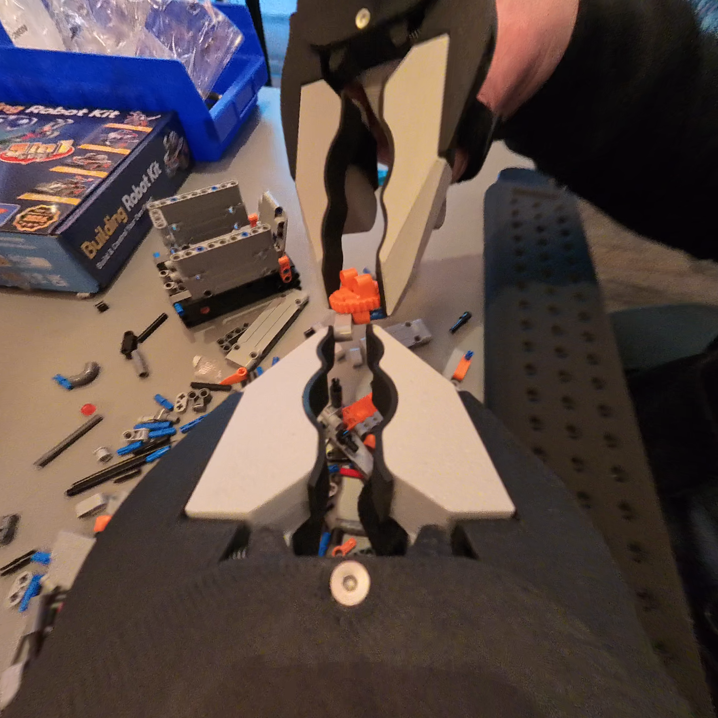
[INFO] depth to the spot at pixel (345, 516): 0.198 meters.
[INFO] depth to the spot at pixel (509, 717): 0.038 meters.
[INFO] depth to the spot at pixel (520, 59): 0.152 meters.
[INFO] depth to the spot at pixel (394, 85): 0.127 meters.
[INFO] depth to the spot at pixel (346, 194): 0.167 meters.
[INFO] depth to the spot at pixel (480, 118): 0.136 meters.
